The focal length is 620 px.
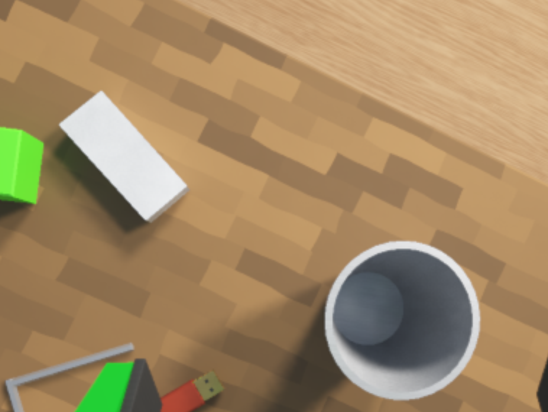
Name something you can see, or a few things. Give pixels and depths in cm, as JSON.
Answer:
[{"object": "block", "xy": [125, 156], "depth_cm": 33.3}, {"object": "cup", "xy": [402, 320], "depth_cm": 33.7}, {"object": "hex key", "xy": [54, 372], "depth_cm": 33.2}, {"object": "USB stick", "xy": [188, 398], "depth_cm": 32.6}]

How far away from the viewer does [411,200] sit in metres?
0.350

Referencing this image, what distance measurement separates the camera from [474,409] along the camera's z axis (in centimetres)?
33.7

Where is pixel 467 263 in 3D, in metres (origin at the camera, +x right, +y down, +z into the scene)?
(0.111, 0.033, 0.346)

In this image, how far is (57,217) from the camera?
0.344 metres

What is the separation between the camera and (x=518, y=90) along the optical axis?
1085 mm

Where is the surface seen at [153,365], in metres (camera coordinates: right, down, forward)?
(-0.063, 0.086, 0.337)

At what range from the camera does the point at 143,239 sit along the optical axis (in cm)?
34.4

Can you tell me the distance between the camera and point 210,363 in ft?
1.107

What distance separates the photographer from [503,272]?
346 mm

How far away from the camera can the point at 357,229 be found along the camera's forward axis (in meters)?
0.347
